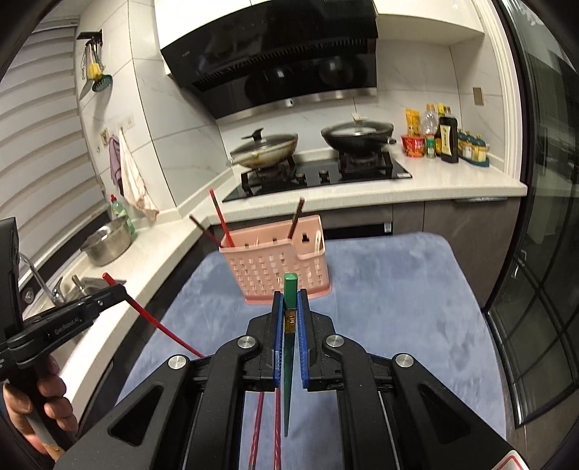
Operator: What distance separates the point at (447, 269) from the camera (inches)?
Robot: around 15.8 inches
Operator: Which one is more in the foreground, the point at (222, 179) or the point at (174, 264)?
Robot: the point at (174, 264)
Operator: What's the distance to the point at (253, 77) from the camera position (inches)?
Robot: around 33.5 inches
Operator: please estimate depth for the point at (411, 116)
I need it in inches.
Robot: around 36.4 inches
